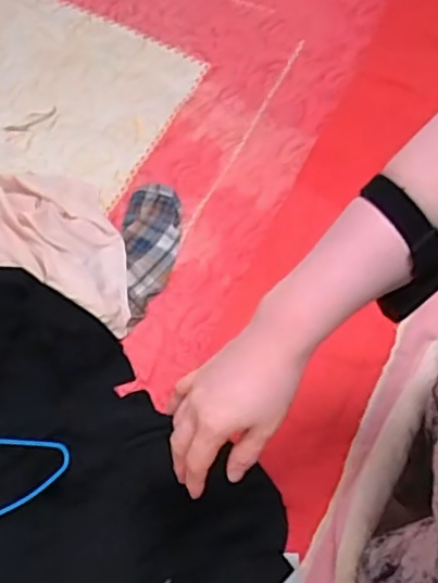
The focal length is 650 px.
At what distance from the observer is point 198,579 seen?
714mm

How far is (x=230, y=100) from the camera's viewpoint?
48.09 inches

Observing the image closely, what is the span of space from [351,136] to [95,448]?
74.6 centimetres

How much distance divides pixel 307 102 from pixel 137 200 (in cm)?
38.9

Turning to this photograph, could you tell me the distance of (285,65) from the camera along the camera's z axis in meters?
1.278

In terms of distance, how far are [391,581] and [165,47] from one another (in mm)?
1002

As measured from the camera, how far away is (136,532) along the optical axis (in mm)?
730

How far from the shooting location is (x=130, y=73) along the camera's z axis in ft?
4.012

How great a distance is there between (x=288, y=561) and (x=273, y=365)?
0.456 meters

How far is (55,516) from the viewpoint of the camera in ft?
2.386

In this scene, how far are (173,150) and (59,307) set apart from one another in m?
0.386

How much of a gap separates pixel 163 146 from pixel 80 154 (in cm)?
14.4

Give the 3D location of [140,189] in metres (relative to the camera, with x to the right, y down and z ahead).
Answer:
(-0.134, -0.167, 1.091)

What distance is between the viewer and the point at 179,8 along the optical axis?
134.5 cm

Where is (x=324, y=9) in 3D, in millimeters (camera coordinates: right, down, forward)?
(196, -547, 1363)

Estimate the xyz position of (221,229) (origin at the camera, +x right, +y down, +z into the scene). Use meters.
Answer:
(-0.002, -0.099, 1.099)

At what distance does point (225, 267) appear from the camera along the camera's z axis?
107.1 centimetres

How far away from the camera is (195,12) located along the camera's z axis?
134.0cm
